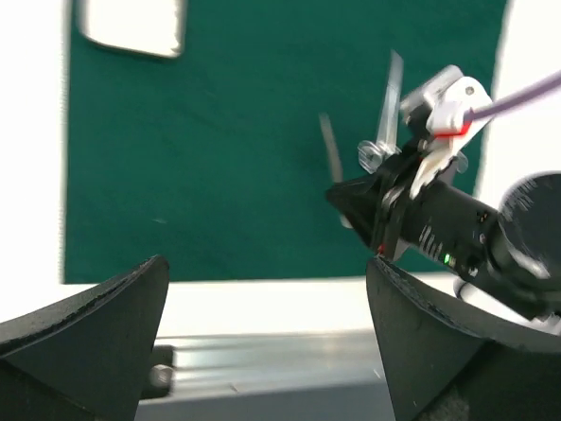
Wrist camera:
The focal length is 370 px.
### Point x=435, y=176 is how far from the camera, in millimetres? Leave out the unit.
275

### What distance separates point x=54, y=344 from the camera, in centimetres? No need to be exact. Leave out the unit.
7

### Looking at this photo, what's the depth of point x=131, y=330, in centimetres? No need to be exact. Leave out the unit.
11

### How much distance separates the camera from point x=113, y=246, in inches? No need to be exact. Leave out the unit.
17

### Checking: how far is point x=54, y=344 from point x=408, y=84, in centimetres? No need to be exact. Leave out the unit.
55

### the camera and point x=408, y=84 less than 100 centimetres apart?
Yes.

